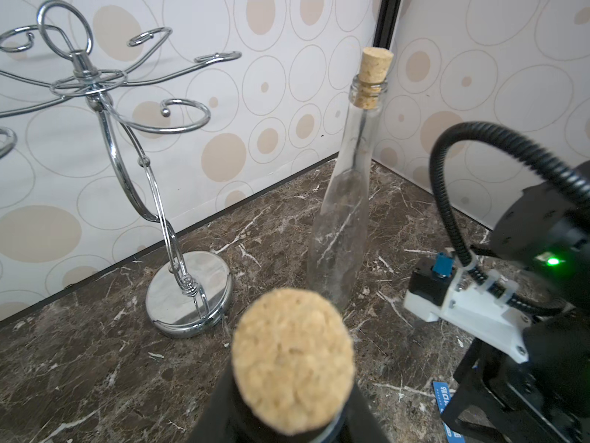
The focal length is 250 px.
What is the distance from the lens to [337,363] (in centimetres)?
5.7

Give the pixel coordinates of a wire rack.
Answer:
(184, 295)

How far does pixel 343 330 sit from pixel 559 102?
0.60 meters

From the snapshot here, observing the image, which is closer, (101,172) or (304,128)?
(101,172)

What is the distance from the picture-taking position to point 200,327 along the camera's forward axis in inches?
14.75

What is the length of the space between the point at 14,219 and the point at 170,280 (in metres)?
0.24

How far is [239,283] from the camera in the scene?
440 millimetres

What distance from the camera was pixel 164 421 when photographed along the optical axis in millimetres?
310

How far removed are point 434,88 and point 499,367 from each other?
0.56 metres

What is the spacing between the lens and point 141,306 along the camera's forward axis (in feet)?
1.33

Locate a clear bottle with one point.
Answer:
[345, 215]

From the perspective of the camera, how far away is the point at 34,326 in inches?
14.97

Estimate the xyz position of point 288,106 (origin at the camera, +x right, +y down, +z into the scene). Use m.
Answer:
(-0.015, -0.243, 0.556)

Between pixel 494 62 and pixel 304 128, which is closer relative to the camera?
pixel 494 62

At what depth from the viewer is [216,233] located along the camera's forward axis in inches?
20.31

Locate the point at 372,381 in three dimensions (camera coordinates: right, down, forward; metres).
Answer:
(0.106, 0.205, 0.348)

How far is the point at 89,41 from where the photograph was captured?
0.610ft

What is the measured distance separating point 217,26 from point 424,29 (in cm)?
43.4

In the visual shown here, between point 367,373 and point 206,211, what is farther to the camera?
point 206,211
